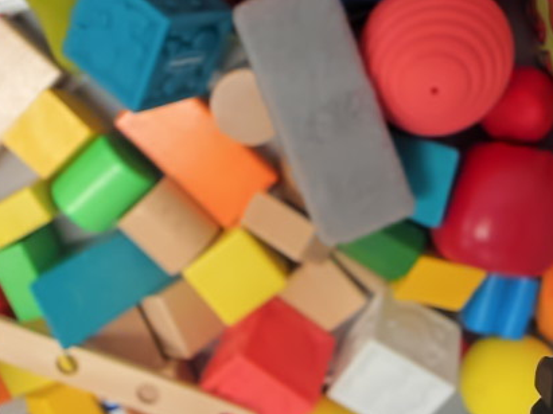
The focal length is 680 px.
I want to know how far the surface at 61,360 is from the camera.
16.2 inches

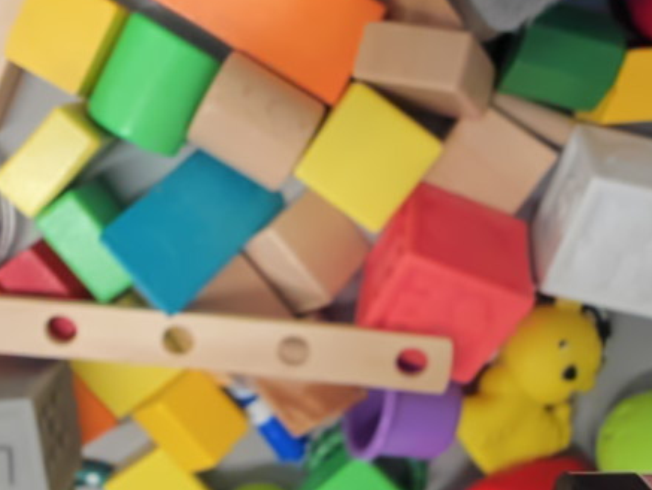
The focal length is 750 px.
I want to know how far the surface at 610,64 is from the camera.
12.2 inches

